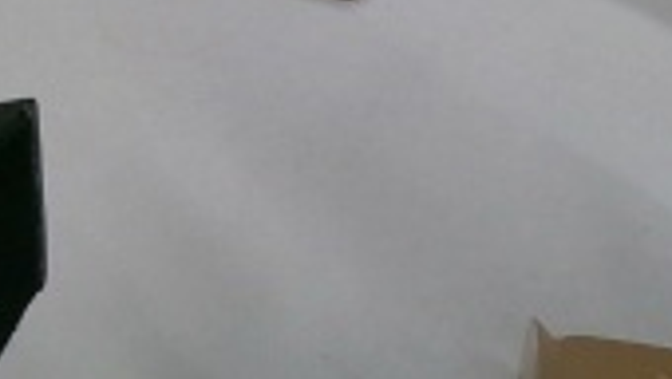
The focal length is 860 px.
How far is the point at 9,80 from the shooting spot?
0.180 meters

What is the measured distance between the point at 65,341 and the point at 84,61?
6.5 centimetres

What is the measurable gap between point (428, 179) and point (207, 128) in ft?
0.148

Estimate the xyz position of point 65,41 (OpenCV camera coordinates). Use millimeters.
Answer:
(-60, -33, 186)

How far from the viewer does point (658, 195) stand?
159 mm

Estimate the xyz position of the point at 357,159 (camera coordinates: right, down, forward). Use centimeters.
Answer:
(0.4, -0.6, 16.5)

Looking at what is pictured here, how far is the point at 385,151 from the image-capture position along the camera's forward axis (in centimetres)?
16.6

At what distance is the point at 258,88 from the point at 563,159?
0.203 feet

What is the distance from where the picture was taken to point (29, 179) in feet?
0.291

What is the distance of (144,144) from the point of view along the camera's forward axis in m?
0.169

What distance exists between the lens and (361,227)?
157mm

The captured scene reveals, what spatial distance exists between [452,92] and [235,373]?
0.231ft

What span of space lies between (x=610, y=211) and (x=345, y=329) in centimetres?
5.2

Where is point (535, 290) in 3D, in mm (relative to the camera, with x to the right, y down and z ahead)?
(33, 16, 149)

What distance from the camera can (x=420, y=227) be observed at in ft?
0.514

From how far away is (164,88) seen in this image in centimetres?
17.7

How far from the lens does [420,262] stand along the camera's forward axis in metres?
0.153
